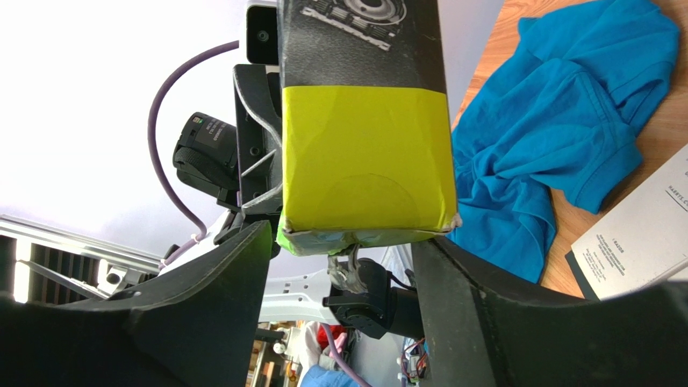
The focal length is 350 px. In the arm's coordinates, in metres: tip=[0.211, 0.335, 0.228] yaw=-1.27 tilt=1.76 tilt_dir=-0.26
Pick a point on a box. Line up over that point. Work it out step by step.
Box: at (371, 190)
Where the gripper would land: (684, 345)
Gap right in the picture ~ 0.032 m, after correcting for the viewing angle (in raw pixels, the point is left of the landing spot)
Gap up in the picture ~ -0.041 m, after correcting for the viewing angle (in raw pixels, the point is above the landing spot)
Picture right, in the arm's axes = (cos(yaw), sin(yaw)) = (cos(-1.27), sin(-1.27)) = (0.296, -0.955)
Picture up, in the arm's axes = (-sin(yaw), cos(yaw)) = (0.955, 0.296)
Move = gap right * picture right + gap up * picture up = 0.032 * (0.296, -0.955) + (-0.041) * (0.955, 0.296) = (-0.030, -0.043) m
Target = tip + move = (0.211, 0.335) + (-0.030, -0.043) = (0.181, 0.292) m
Length of the move = sqrt((-0.030)**2 + (-0.043)**2) = 0.052 m
Already lined up (within 0.02 m)? 0.052 >= 0.02, so no
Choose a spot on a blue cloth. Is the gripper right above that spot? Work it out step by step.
Blue cloth: at (555, 117)
Where the gripper would land: (684, 345)
Gap right in the picture ~ 0.099 m, after correcting for the viewing angle (in raw pixels, the point is left of the landing spot)
Gap up in the picture ~ 0.204 m
Picture right, in the arm's axes = (cos(yaw), sin(yaw)) = (cos(-1.27), sin(-1.27)) = (0.296, -0.955)
Picture up, in the arm's axes = (-sin(yaw), cos(yaw)) = (0.955, 0.296)
Move = gap right * picture right + gap up * picture up = 0.099 * (0.296, -0.955) + 0.204 * (0.955, 0.296) = (0.224, -0.034) m
Target = tip + move = (0.211, 0.335) + (0.224, -0.034) = (0.435, 0.301) m
Length of the move = sqrt(0.224**2 + (-0.034)**2) = 0.227 m
Lined up (within 0.02 m)? 0.227 >= 0.02, so no
